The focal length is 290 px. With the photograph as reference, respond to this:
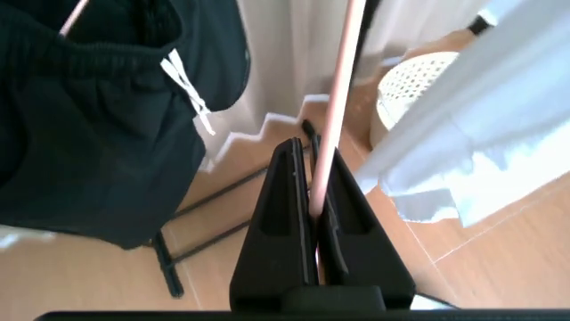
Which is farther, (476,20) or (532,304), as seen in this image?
(476,20)

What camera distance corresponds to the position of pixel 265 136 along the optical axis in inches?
48.69

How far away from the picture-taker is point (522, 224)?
3.345ft

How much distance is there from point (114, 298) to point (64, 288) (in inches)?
8.03

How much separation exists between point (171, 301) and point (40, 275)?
0.54 meters

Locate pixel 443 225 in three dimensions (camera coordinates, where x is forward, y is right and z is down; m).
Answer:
(1.054, 0.600, 0.241)

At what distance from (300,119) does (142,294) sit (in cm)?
90.5

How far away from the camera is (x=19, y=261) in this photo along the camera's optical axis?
111.0cm

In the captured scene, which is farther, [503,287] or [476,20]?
[476,20]

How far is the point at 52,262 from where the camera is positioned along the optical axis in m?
1.10

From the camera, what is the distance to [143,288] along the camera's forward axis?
1031 mm

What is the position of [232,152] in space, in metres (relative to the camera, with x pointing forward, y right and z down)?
(1.225, -0.208, -0.034)

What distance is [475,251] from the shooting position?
100.3cm

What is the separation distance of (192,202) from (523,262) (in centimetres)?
121.7

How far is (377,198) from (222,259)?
0.63 meters

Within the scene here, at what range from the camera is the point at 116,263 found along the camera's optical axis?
107.3 centimetres

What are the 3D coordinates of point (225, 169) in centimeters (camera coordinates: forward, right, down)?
(119.7, -23.3, 4.1)

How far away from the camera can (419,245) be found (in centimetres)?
103.2

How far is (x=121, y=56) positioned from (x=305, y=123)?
0.98 m

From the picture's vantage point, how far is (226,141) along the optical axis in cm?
121.1
